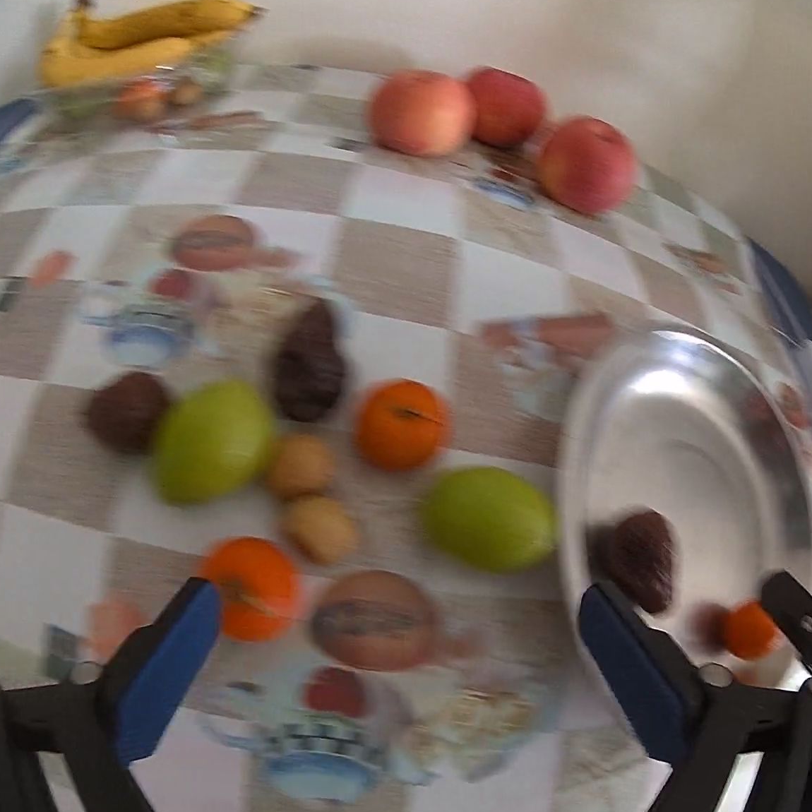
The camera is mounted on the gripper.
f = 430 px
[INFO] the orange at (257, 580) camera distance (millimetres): 132
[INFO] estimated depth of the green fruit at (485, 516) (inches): 5.9
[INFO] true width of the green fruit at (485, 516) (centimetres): 5.1
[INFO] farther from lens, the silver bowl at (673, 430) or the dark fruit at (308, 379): silver bowl
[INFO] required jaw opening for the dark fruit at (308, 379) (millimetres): 26
